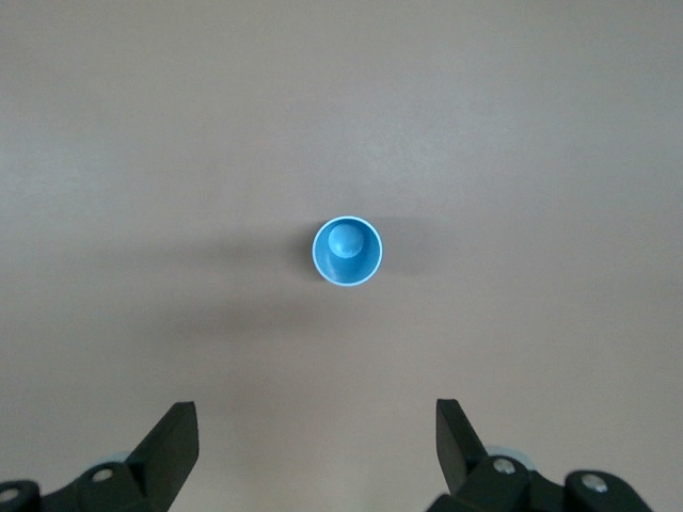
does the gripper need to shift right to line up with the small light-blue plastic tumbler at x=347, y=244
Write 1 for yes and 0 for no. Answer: 1
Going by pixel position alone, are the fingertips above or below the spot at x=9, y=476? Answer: Above.
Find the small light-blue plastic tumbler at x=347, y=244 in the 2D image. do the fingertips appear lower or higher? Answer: Lower.
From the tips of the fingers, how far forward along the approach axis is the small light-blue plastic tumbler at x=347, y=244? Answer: 405 millimeters.
